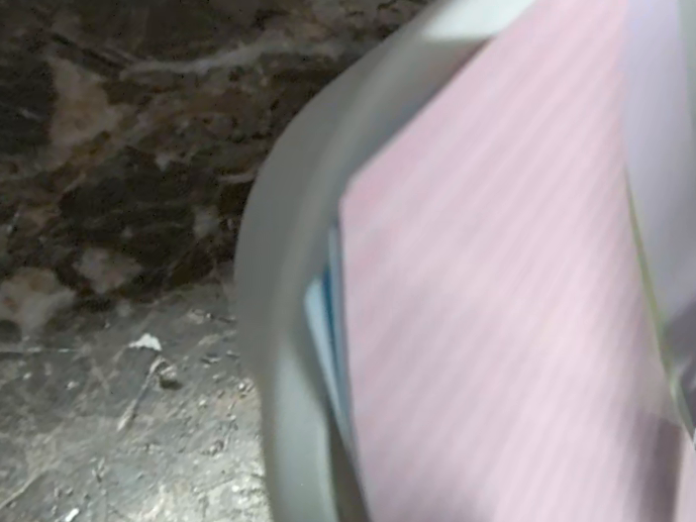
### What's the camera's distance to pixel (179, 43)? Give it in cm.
roughly 13.1 centimeters

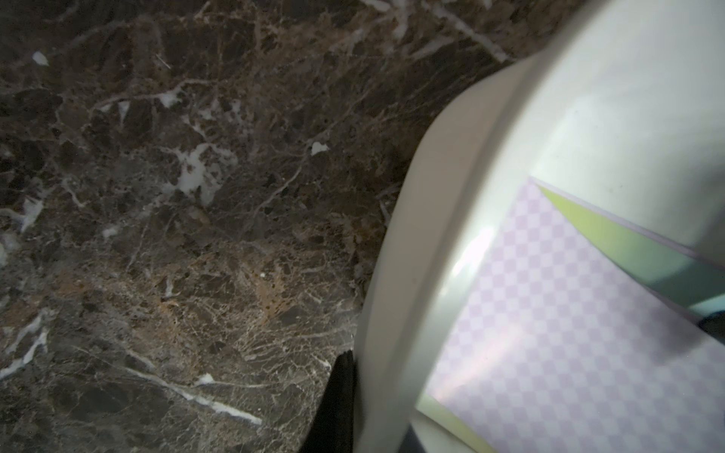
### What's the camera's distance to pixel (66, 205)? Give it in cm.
roughly 13.1 centimeters

